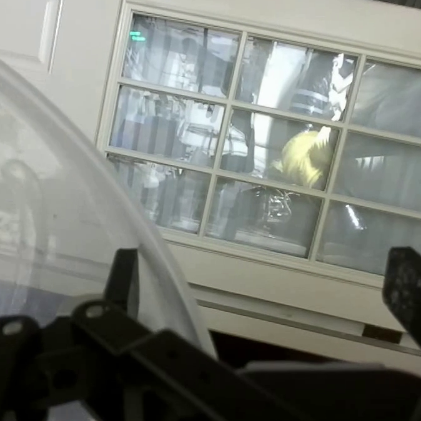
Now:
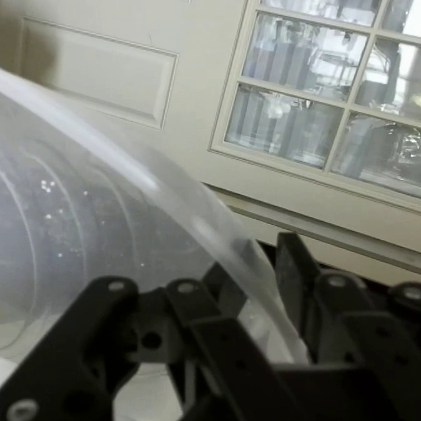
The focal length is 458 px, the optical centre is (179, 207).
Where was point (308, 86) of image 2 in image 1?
[178, 155]
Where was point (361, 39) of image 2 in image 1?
[221, 110]
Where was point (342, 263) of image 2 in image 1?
[225, 326]
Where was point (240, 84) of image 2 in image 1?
[112, 155]
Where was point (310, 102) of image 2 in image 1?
[182, 169]
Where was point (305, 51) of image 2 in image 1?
[174, 123]
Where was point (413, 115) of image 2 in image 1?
[274, 178]
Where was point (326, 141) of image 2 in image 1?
[200, 206]
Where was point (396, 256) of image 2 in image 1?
[276, 313]
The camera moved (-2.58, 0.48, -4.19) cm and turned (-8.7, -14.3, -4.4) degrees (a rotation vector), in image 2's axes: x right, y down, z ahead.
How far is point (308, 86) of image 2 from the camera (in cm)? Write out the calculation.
In image 1: (178, 155)
Lens distortion: small
With the camera's turn undone = (178, 155) rotated by (8.7, 14.3, 4.4) degrees = (304, 84)
Shift in x = 304 − 308 = -4 px, too small to triangulate
Depth ≈ 123.8 cm
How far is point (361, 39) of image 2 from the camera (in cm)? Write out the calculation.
In image 1: (221, 110)
Lens distortion: small
With the camera's turn undone = (221, 110) rotated by (8.7, 14.3, 4.4) degrees = (358, 34)
Shift in y = 34 − 39 = -5 px, too small to triangulate
Depth ≈ 116.9 cm
